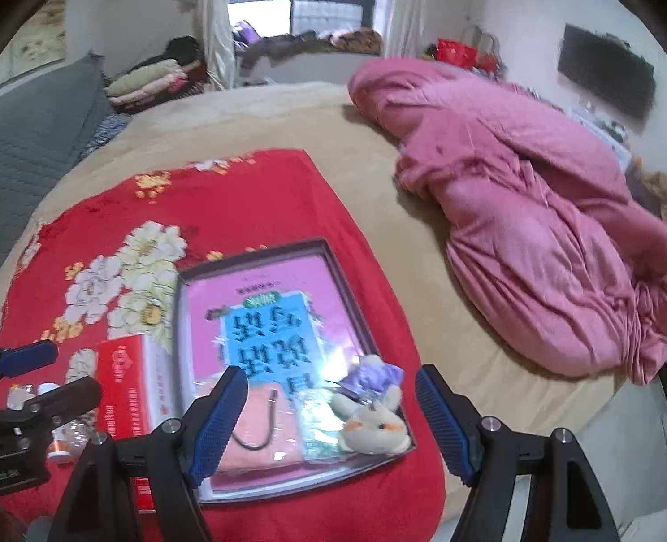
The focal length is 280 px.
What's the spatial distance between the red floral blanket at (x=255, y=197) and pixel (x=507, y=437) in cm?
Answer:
53.8 cm.
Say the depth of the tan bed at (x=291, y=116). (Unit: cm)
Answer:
91.2 cm.
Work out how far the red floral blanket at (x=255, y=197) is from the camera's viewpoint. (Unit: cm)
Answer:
51.6 cm.
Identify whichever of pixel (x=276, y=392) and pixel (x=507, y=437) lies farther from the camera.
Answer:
Pixel (x=276, y=392).
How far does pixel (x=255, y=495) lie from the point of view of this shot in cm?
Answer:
18.8 cm.
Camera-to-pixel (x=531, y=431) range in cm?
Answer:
24.9 cm.
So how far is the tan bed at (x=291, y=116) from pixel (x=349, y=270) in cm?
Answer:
79.7 cm.
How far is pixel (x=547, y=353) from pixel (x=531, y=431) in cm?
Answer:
11.0 cm.
